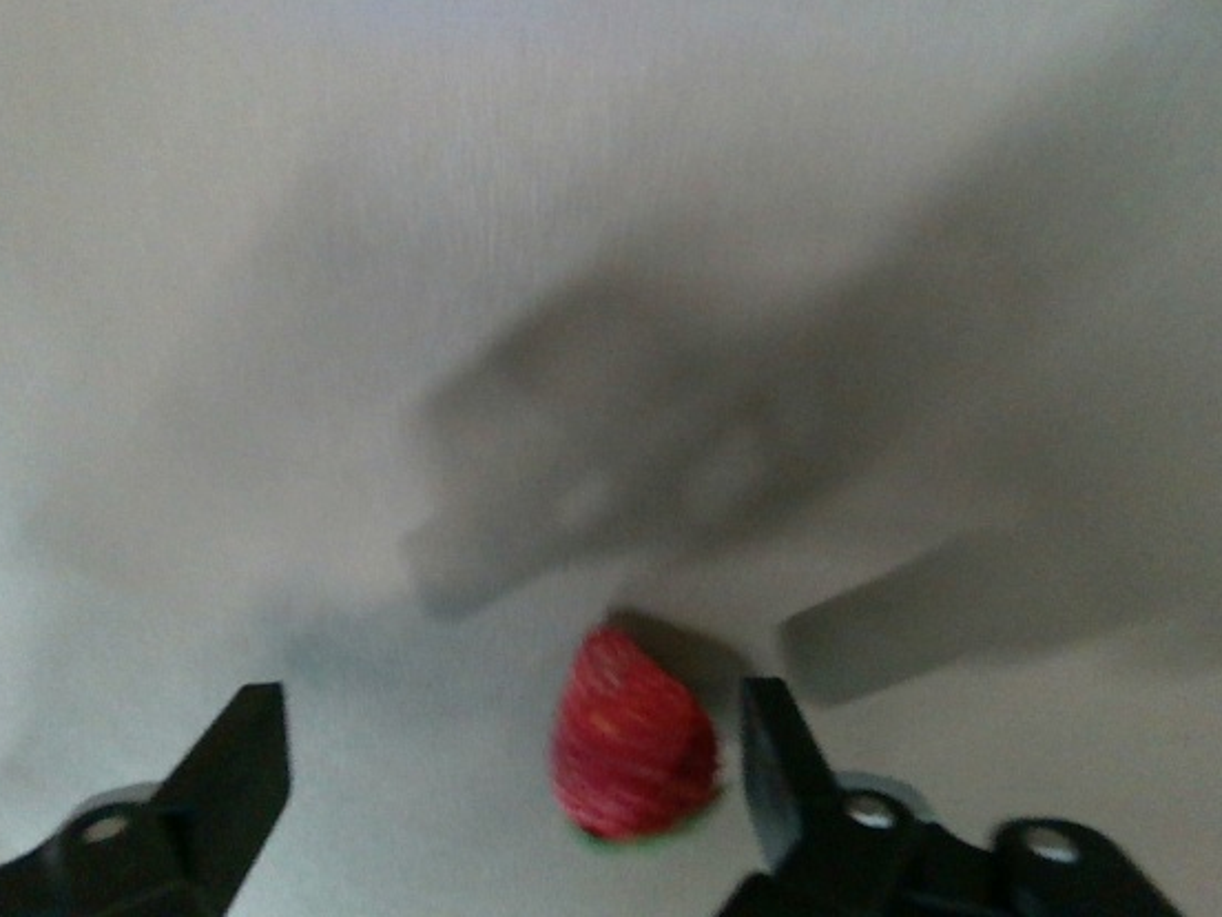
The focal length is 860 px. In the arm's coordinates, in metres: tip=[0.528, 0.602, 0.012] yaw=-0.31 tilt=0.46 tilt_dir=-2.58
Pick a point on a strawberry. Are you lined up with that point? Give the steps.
Strawberry: pixel (636, 736)
Going straight down, the gripper lands at: (545, 638)
Gap right in the picture ≈ 0.024 m
Gap up in the picture ≈ 0.004 m
Picture right, in the arm's axes = (cos(yaw), sin(yaw)) = (cos(-0.31), sin(-0.31)) = (0.952, -0.305)
Picture up, in the arm's axes = (-sin(yaw), cos(yaw)) = (0.305, 0.952)
Move = gap right × picture right + gap up × picture up = 0.024 × (0.952, -0.305) + 0.004 × (0.305, 0.952) = (0.024, -0.004) m
Target = tip + move = (0.528, 0.602) + (0.024, -0.004) = (0.552, 0.598) m
Length of the move = √(0.024² + (-0.004)²) = 0.024 m
Lined up (within 0.02 m)? 0.024 ≥ 0.02, so no
